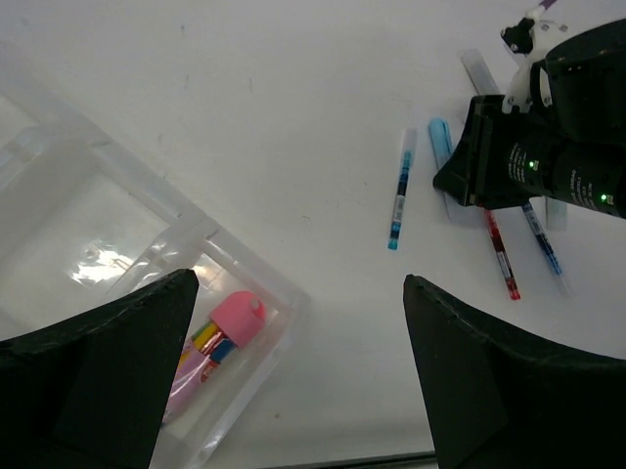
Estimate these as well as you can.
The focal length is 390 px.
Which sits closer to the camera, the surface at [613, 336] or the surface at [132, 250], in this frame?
surface at [132, 250]
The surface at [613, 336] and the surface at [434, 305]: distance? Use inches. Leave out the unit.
19.7
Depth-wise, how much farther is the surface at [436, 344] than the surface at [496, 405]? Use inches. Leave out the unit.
1.4
